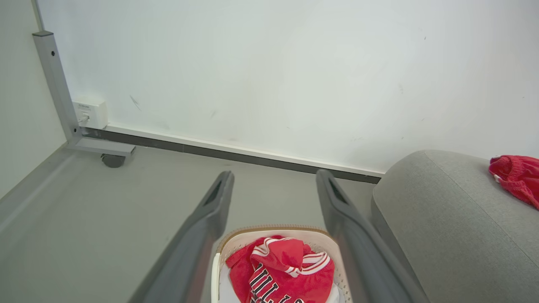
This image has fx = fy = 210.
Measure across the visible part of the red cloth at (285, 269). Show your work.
Real size ≈ 23.3 cm
Endpoints: (230, 269), (334, 269)
Size in pixels = 334 - 230 = 104 px
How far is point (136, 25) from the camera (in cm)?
56.4
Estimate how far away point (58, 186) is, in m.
0.57
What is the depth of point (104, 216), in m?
0.54
